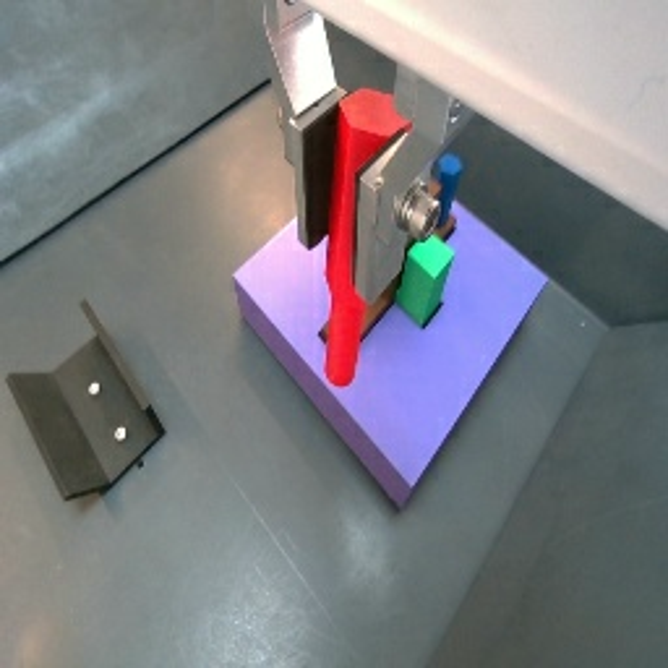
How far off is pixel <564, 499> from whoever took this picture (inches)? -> 13.4 in.
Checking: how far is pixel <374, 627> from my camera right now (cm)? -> 33.0 cm.
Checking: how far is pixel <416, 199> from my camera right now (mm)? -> 114 mm.
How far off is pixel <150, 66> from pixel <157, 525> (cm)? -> 44.6 cm.
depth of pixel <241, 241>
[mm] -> 497 mm.
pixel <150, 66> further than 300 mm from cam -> Yes.
